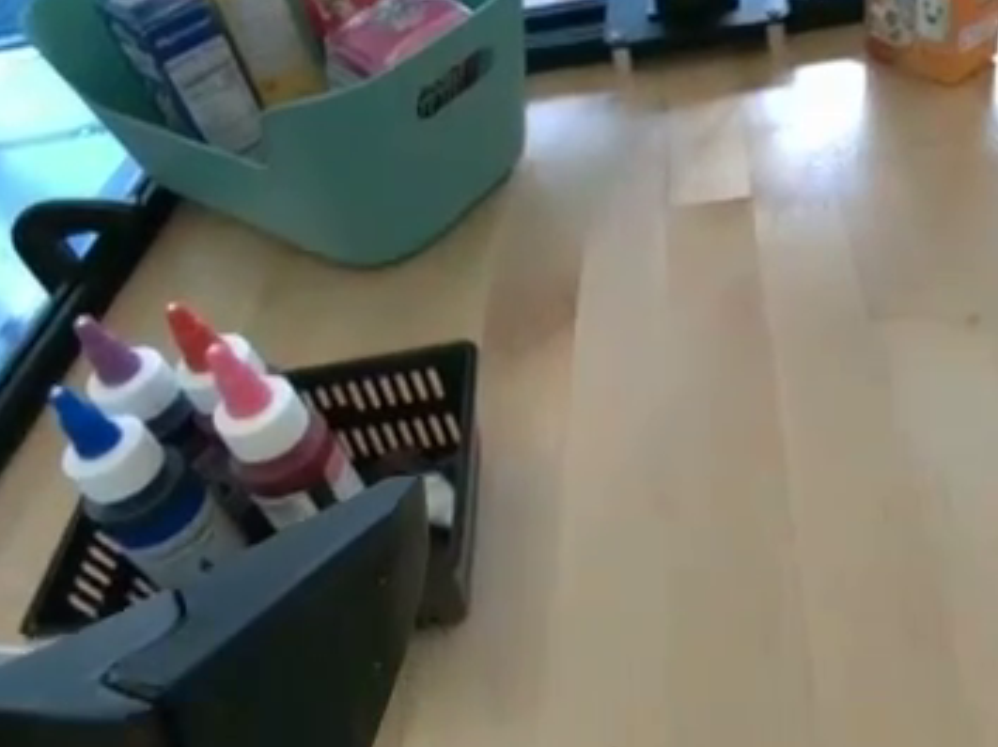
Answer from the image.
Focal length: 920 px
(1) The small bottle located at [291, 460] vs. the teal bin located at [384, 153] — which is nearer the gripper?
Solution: the small bottle
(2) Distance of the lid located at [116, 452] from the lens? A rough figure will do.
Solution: 30 cm
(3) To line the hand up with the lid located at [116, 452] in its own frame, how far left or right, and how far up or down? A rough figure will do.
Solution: left 18 cm; down 7 cm
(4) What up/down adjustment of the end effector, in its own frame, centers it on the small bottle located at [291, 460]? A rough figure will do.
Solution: down 8 cm
